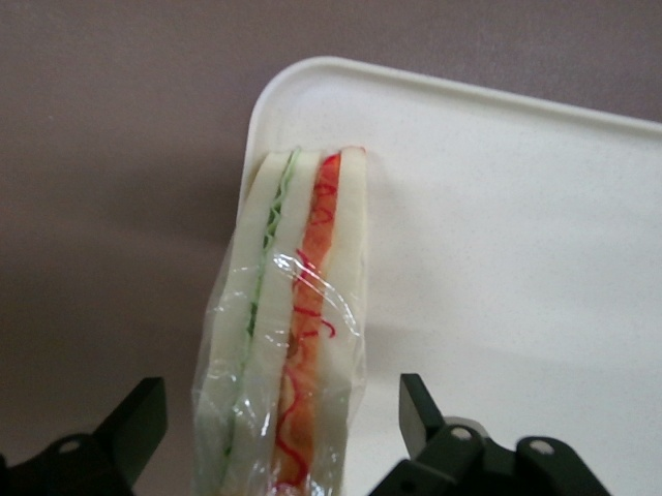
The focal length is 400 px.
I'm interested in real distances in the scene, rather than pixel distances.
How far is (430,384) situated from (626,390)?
9.8cm

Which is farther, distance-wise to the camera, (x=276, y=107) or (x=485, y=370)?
(x=485, y=370)

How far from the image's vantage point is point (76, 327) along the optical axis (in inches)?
8.94

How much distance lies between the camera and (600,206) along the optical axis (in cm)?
18.2

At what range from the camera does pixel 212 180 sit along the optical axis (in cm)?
19.9

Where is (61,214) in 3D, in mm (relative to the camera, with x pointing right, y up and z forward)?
(-144, 21, 211)

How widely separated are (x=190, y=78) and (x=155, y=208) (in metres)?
0.066

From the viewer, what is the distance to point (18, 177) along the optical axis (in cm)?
20.8

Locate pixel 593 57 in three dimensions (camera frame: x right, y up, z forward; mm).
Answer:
(110, 83, 170)

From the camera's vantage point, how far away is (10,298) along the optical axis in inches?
8.91

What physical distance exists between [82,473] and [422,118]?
172 millimetres

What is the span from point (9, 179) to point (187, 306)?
113 mm

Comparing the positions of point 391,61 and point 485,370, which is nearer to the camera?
point 391,61

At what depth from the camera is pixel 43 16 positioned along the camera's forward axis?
0.187 meters

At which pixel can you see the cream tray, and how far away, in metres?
[516,207], 0.185 metres

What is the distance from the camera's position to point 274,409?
0.125 meters

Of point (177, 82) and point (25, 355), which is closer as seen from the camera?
point (177, 82)

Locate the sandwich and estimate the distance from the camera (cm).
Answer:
[295, 310], 14.1 cm

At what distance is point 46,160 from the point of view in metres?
0.204
